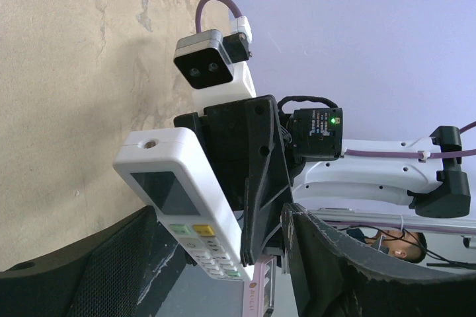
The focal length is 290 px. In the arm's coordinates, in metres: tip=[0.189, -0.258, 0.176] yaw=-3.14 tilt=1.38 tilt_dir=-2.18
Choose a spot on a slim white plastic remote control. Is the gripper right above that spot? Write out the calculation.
Slim white plastic remote control: at (162, 165)
Going straight down, the gripper lands at: (219, 207)
Offset right in the image ~ -0.040 m
Offset up in the image ~ 0.019 m
Image right, in the arm's axes = (cos(yaw), sin(yaw)) = (cos(-3.14), sin(-3.14)) = (-1.000, -0.002)
Image up, in the arm's axes = (-sin(yaw), cos(yaw)) = (0.002, -1.000)
Move = offset right * image right + offset up * image up = -0.040 * (-1.000, -0.002) + 0.019 * (0.002, -1.000) = (0.040, -0.019) m
New position = tip + move = (0.189, -0.258) + (0.040, -0.019) = (0.229, -0.277) m
Length of the move = sqrt(0.040**2 + (-0.019)**2) = 0.044 m
Lined up (within 0.02 m)? 0.044 >= 0.02, so no
